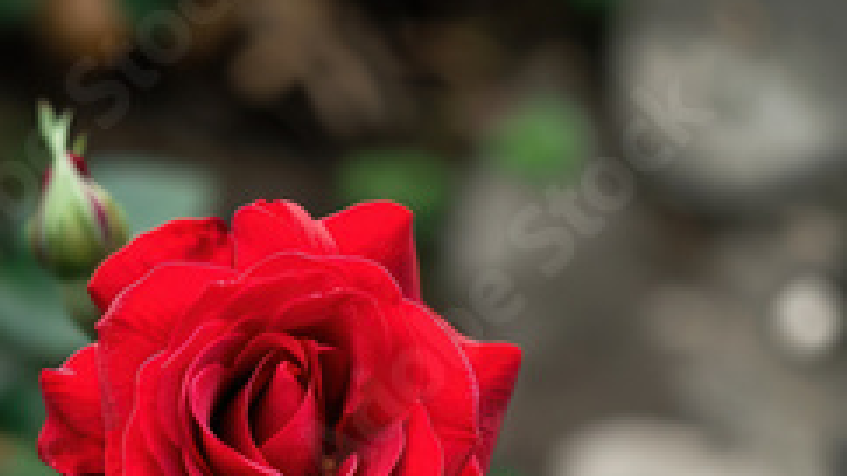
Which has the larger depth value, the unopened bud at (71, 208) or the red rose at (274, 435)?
the unopened bud

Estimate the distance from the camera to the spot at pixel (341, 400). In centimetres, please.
36.9cm

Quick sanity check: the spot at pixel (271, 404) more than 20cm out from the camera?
yes

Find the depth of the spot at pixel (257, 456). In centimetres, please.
36.1cm

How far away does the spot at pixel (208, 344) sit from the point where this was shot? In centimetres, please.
35.7cm

